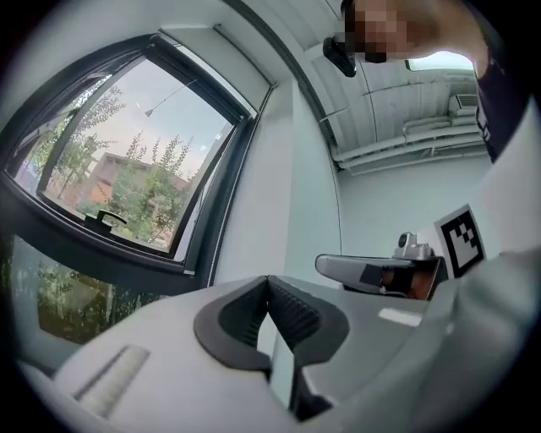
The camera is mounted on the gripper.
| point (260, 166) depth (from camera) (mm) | 412 |
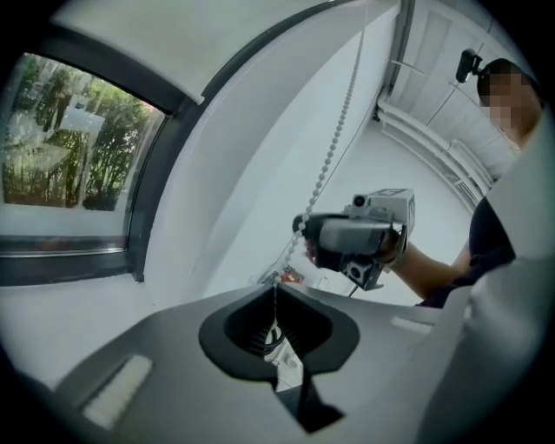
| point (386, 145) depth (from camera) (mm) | 1321 |
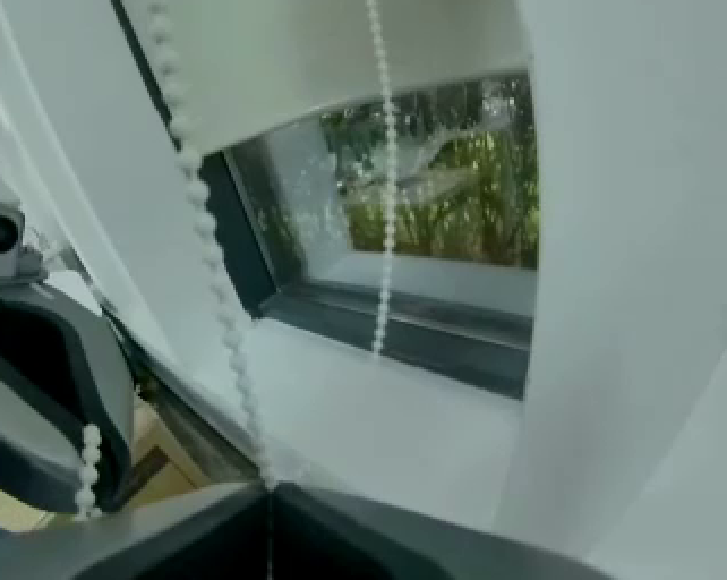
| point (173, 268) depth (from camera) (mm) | 729 |
